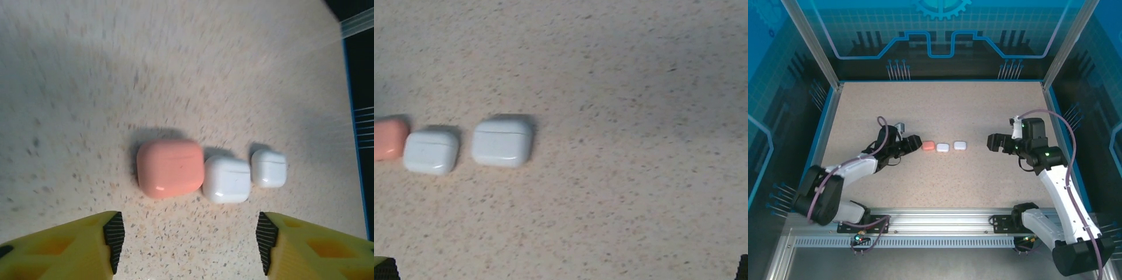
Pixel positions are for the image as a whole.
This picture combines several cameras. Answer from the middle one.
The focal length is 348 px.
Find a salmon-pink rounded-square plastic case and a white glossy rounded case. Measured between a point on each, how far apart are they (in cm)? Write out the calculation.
Salmon-pink rounded-square plastic case: at (384, 140), depth ≈ 36.4 cm
White glossy rounded case: at (431, 149), depth ≈ 34.2 cm
Difference across the image ≈ 6.0 cm
Depth difference = 36.4 − 34.2 = 2.2 cm
Straight-line distance = √(difference across the image² + depth difference²) = √(6.0² + 2.2²) = 6.4 cm
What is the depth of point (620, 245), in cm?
28.2
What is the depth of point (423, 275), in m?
0.333
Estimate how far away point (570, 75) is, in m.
0.336
